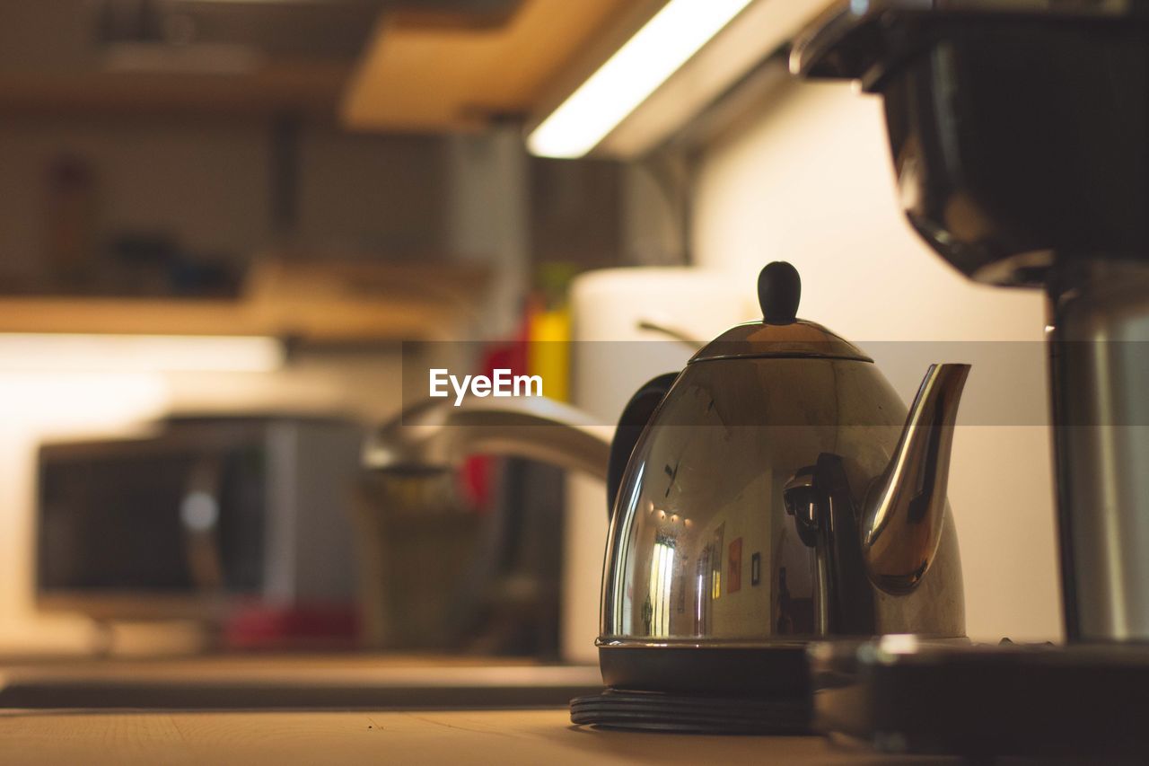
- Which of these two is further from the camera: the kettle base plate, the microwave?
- The microwave
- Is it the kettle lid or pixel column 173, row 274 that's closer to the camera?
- The kettle lid
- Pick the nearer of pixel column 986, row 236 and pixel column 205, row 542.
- Pixel column 986, row 236
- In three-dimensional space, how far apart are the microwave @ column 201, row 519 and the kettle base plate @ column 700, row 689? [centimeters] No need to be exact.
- 229 cm
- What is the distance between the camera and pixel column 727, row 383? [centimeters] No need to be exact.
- 114 cm
